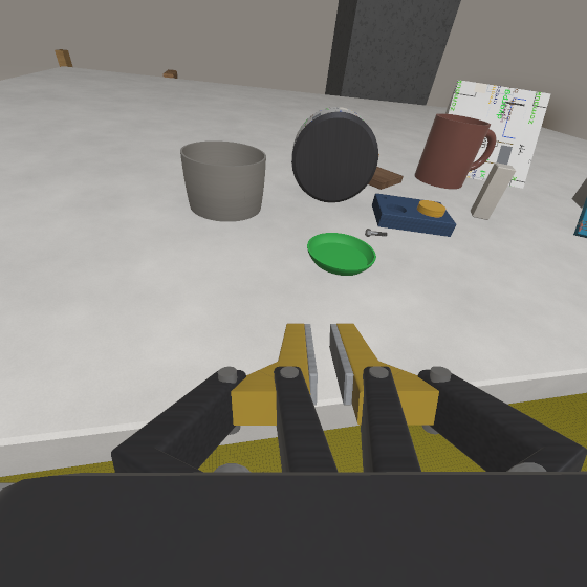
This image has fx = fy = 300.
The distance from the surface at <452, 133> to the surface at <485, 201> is 106mm.
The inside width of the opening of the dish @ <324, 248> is 51mm.
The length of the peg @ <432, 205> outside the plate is 6mm.
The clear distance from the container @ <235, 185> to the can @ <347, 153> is 33mm.
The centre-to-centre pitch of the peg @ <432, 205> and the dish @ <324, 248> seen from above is 128mm.
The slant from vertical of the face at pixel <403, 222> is 1 deg.
